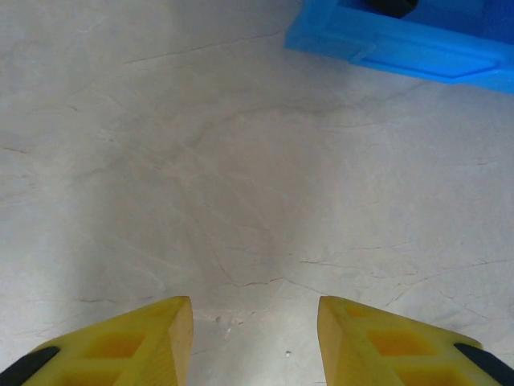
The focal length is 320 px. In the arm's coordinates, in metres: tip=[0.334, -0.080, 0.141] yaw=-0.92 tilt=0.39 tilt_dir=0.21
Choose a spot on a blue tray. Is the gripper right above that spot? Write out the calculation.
Blue tray: pixel (448, 40)
Going straight down, the gripper lands at: (221, 228)
Error right in the image ≈ 0.111 m
Error up in the image ≈ 0.105 m
Image right, in the arm's axes = (cos(yaw), sin(yaw)) = (cos(-0.92), sin(-0.92)) = (0.606, -0.796)
Image up, in the arm's axes = (-sin(yaw), cos(yaw)) = (0.796, 0.606)
Move = error right × image right + error up × image up = 0.111 × (0.606, -0.796) + 0.105 × (0.796, 0.606) = (0.151, -0.025) m
Target = tip + move = (0.334, -0.080) + (0.151, -0.025) = (0.485, -0.105) m
Distance to move = √(0.151² + (-0.025)²) = 0.153 m
Lined up (within 0.02 m)? 0.153 ≥ 0.02, so no
